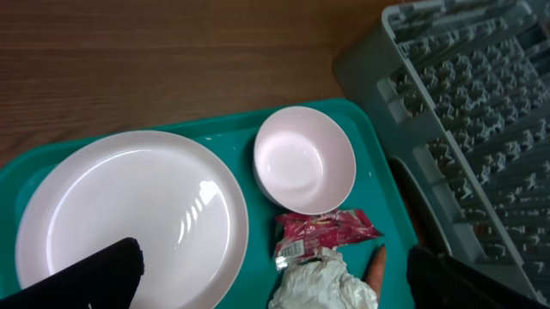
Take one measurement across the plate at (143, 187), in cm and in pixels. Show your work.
Physical size ≈ 18.6 cm
Edges: (31, 198), (247, 238)
Size in the image = √((247 − 31)² + (238 − 198)²) = 220 px
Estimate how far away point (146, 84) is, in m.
0.31
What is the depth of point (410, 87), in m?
0.33
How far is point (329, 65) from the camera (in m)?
0.41
